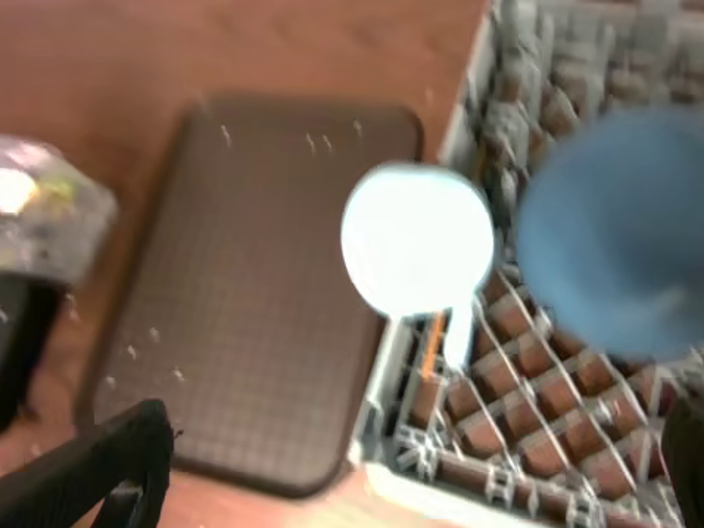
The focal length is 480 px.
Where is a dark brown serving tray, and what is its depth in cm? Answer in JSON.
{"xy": [242, 337], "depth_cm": 48.2}
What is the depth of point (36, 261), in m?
0.502
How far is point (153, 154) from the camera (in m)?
0.569
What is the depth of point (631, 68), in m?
0.488
